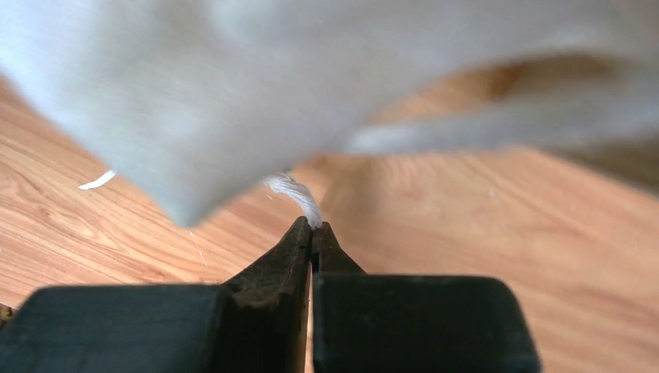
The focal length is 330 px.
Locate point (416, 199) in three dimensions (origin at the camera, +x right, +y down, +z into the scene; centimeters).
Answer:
(4.4, 0.7, 16.2)

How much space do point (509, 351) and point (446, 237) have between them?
0.14m

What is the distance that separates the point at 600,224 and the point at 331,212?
5.11 inches

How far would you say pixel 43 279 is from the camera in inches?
7.61

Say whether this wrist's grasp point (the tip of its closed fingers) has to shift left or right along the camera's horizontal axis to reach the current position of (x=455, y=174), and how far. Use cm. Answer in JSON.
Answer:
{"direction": "right", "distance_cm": 6.7}

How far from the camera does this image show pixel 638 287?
16.7 centimetres

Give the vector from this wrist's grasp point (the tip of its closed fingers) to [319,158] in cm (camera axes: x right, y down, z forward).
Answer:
(0.3, -3.1, 1.0)

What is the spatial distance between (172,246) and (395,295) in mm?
173

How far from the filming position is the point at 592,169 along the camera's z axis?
0.15 metres

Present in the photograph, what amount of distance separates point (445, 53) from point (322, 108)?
0.190ft

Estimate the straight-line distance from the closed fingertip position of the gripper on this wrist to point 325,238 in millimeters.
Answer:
34

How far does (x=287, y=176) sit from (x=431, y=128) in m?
0.07

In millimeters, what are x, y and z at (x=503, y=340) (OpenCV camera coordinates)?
(17, 15, 31)

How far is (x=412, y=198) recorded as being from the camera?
162 millimetres

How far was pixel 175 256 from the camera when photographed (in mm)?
181

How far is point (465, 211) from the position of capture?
0.16 metres

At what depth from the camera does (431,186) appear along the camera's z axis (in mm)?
159

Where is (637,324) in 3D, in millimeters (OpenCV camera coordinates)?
(163, 73, 173)

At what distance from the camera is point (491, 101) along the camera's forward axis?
0.15 m

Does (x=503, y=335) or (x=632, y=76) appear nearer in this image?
(x=503, y=335)

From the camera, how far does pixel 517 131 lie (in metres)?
0.15

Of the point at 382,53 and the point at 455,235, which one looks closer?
the point at 382,53

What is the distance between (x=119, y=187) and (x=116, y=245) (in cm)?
3.5

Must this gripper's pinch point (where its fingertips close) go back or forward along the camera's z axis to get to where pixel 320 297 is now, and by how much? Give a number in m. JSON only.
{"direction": "back", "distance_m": 0.116}
